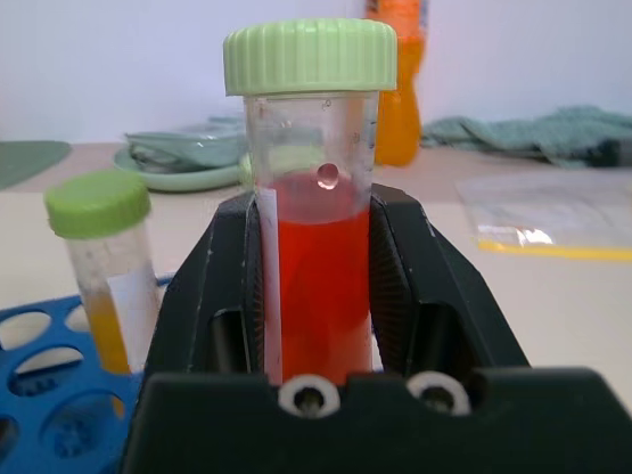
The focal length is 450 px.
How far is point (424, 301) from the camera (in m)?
0.065
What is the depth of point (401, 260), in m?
0.073
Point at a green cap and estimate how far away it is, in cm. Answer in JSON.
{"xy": [103, 203], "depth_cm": 14.4}
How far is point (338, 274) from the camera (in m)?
0.086
